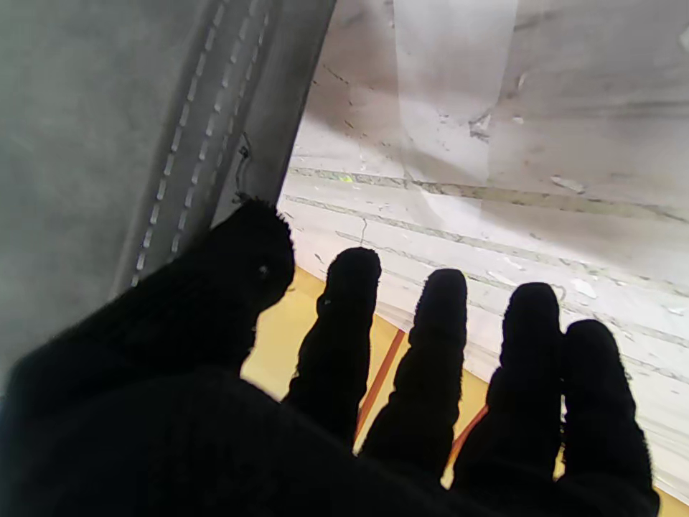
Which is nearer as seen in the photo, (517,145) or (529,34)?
(529,34)

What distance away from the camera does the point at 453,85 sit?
0.475 feet

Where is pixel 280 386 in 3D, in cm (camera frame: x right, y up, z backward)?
(-8.4, -17.3, -53.5)

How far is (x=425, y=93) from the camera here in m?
0.157

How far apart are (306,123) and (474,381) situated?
41.6cm

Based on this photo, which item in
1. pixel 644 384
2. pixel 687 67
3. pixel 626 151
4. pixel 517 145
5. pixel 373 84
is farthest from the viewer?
pixel 644 384

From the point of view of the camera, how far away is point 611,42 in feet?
0.328

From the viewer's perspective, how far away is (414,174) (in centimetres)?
20.9

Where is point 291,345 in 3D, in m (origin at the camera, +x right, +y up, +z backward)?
(-0.075, -0.125, -0.568)

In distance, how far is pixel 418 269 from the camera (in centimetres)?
32.5

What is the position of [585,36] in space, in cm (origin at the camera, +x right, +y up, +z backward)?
(6.7, 6.1, -10.3)

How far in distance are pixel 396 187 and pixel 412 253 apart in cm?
8.2

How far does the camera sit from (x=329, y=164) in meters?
0.267

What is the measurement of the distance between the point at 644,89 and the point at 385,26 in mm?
88

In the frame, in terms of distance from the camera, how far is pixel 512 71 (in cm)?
12.5

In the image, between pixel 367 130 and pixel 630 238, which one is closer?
pixel 630 238

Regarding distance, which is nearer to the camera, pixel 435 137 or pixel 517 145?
pixel 517 145

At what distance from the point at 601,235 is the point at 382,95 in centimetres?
11.2

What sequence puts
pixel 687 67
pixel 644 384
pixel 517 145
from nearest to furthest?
pixel 687 67 → pixel 517 145 → pixel 644 384

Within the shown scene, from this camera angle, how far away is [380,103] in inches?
7.04

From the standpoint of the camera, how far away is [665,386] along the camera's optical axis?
222 mm

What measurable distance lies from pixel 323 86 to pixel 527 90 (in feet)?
0.344

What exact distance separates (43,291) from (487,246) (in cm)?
19.8
